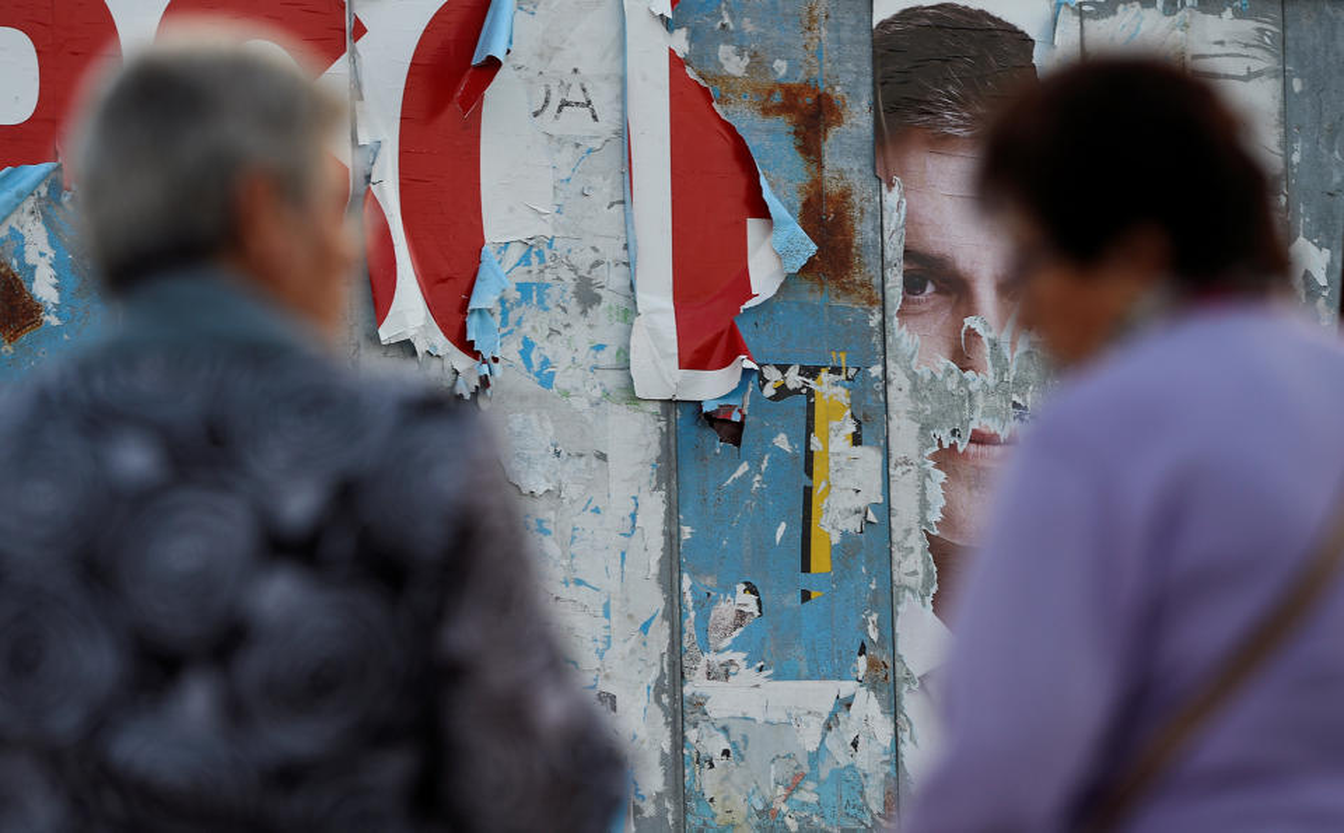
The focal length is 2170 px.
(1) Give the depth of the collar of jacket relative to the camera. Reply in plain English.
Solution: Along the camera's viewing axis, the collar of jacket is 5.4 feet out.
